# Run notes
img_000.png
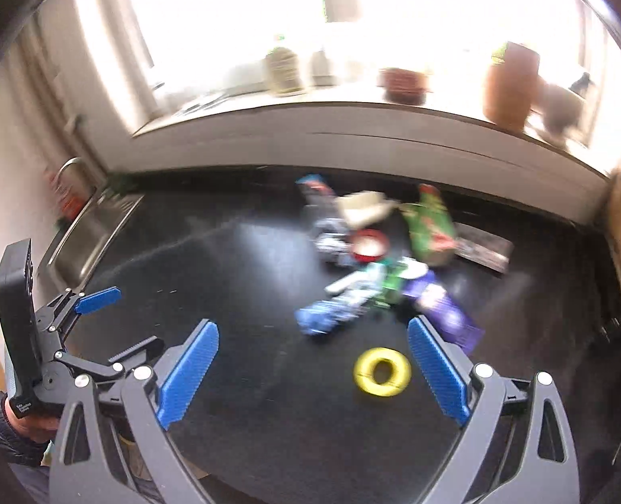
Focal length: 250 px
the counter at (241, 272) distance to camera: 37.7 cm
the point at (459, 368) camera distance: 6.8 cm
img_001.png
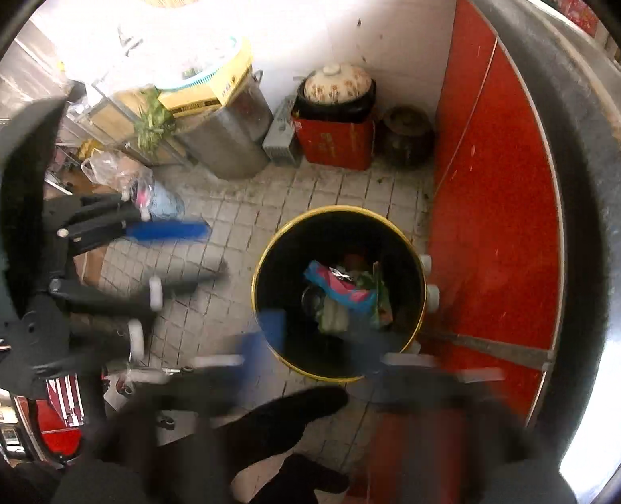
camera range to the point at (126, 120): 66.3 cm
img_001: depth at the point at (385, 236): 35.7 cm
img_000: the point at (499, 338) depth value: 24.3 cm
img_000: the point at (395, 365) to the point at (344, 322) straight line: 8.6 cm
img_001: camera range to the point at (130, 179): 85.5 cm
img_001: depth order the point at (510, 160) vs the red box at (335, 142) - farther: The red box at (335, 142)
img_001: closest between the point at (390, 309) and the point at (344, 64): The point at (390, 309)
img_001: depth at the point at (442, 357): 29.6 cm
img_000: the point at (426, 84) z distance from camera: 25.2 cm
